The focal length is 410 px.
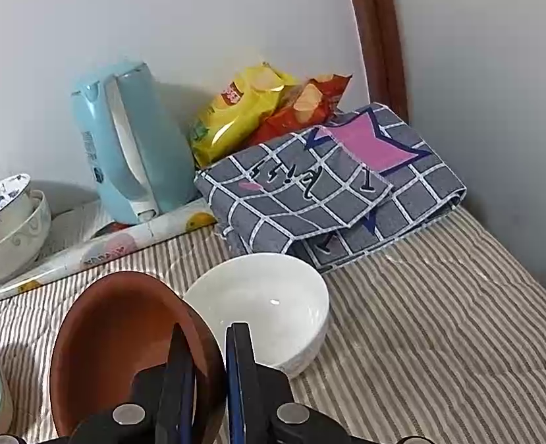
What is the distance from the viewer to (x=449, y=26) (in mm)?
484

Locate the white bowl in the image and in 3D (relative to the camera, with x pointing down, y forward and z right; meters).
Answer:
[261,311], at (0.078, 0.351, -0.009)

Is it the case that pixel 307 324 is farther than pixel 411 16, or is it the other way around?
pixel 411 16

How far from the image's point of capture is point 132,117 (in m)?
0.46

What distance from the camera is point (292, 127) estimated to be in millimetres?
521

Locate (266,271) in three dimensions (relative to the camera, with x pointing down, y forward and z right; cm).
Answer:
(4.3, 35.6, -0.5)

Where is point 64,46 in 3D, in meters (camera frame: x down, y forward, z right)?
(-0.269, 0.509, -0.302)

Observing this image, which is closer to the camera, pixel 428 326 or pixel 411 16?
pixel 428 326

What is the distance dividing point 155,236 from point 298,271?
22.0 cm

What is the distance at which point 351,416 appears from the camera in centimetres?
28.2

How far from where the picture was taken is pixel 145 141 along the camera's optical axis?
1.578 feet

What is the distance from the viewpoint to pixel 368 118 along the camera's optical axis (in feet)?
1.64

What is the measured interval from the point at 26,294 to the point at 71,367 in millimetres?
437

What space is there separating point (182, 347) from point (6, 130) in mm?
616

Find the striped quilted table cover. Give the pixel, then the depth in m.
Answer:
(465, 375), 0.287 m

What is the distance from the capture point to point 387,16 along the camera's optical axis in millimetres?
593

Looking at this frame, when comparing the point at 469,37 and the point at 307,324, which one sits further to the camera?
the point at 469,37

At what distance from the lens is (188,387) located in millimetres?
85

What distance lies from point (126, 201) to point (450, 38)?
50.3 centimetres
